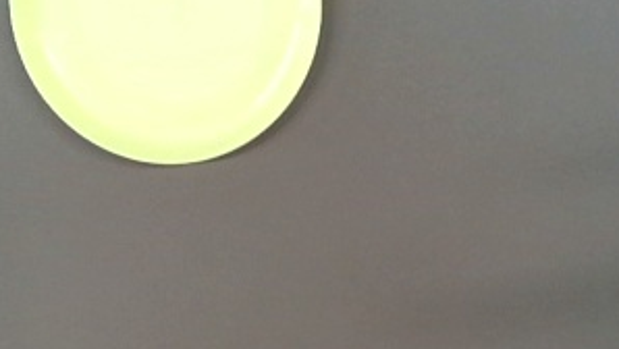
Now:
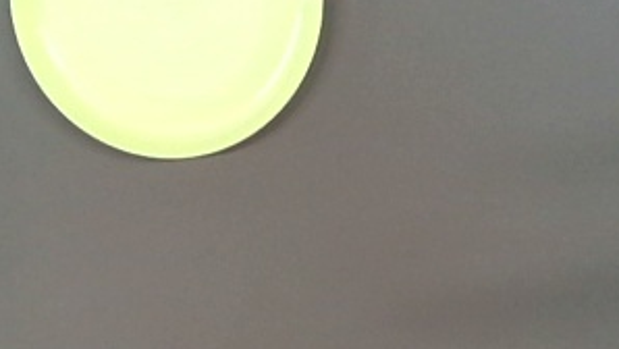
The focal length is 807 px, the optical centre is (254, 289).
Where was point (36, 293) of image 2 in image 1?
[36, 299]
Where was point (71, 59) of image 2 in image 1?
[71, 65]
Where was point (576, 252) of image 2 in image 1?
[575, 257]
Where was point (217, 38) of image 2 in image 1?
[216, 44]
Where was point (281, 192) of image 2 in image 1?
[280, 197]
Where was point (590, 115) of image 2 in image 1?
[589, 120]
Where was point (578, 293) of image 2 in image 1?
[577, 298]
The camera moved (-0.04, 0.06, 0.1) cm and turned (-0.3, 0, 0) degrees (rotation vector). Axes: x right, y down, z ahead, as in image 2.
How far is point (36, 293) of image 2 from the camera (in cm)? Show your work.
Same point in image 1: (36, 299)
Lens distortion: small
Corrected for the turn = (36, 299) rotated by (0.3, 0, 0) degrees = (36, 295)
Shift in y = 295 − 293 = 2 px, too small to triangulate
Depth ≈ 54.7 cm
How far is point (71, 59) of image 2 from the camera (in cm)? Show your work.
Same point in image 1: (71, 65)
Lens distortion: small
Corrected for the turn = (71, 65) rotated by (0.3, 0, 0) degrees = (71, 60)
Shift in y = 60 − 59 = 1 px, too small to triangulate
Depth ≈ 49.4 cm
